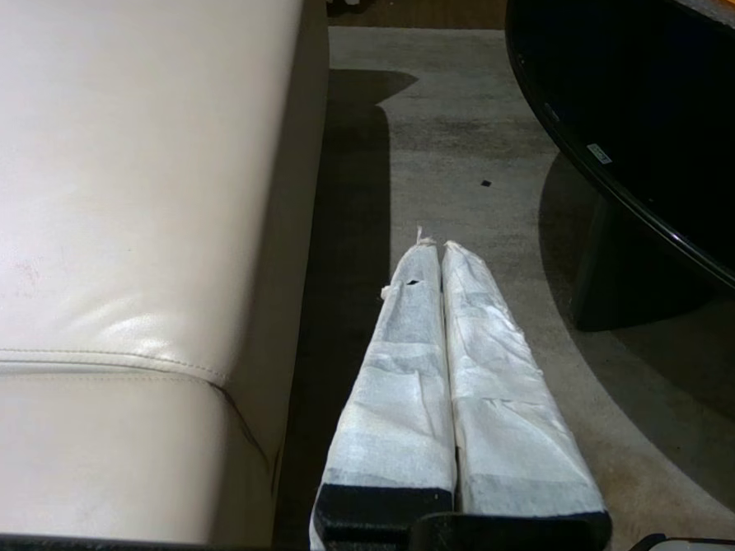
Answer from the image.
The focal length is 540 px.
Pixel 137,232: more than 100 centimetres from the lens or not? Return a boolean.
false
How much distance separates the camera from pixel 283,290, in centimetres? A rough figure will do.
That's 53 centimetres.
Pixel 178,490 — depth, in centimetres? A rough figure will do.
Roughly 30 centimetres from the viewpoint.
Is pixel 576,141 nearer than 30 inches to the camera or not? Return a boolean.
true
